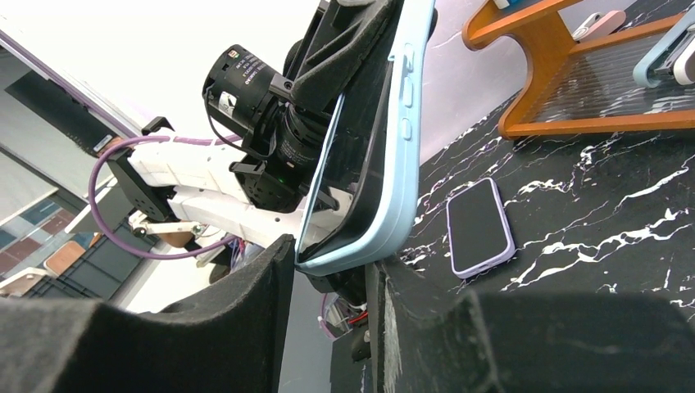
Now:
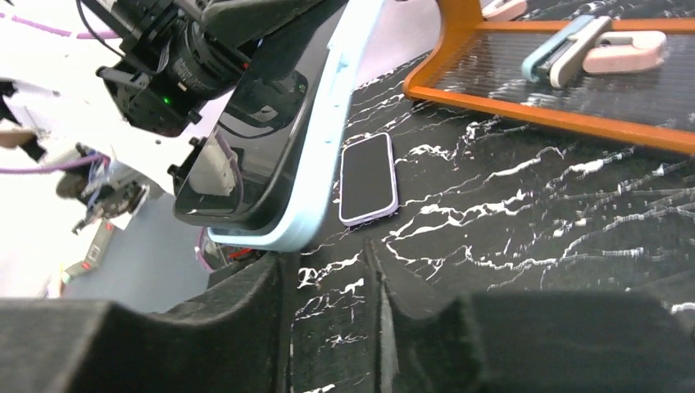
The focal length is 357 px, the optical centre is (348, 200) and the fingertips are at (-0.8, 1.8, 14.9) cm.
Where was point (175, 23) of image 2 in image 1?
[278, 114]
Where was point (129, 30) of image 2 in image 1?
[246, 129]
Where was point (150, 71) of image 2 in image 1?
[263, 156]
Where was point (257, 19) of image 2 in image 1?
[332, 77]
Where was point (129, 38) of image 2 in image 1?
[246, 135]
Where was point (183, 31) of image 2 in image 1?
[284, 117]
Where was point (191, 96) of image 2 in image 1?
[298, 170]
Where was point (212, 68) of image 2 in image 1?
[310, 140]
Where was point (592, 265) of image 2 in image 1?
out of view
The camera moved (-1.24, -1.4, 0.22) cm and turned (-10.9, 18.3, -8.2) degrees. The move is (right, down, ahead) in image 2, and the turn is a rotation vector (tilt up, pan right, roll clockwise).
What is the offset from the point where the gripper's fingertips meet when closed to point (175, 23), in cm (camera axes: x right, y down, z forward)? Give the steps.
Same point in image 1: (278, 114)
Lens distortion: small, but there's too little parallax to triangulate reliably
Estimated depth ≈ 24.9 cm
Right of the camera ≈ -12.2 cm
Down from the camera ≈ -12.5 cm
From the fingertips = (right, down, depth) - fingertips = (-12.2, -12.5, 24.9) - (-0.8, 1.8, 14.9) = (-11.4, -14.3, 10.0) cm
Is that point where the fingertips would close? no
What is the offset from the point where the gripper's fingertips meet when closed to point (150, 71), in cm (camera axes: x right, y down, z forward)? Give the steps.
Same point in image 1: (263, 156)
Lens distortion: small, but there's too little parallax to triangulate reliably
Estimated depth ≈ 27.3 cm
Right of the camera ≈ -15.3 cm
Down from the camera ≈ -10.0 cm
From the fingertips = (right, down, depth) - fingertips = (-15.3, -10.0, 27.3) - (-0.8, 1.8, 14.9) = (-14.5, -11.8, 12.4) cm
Is that point where the fingertips would close? no
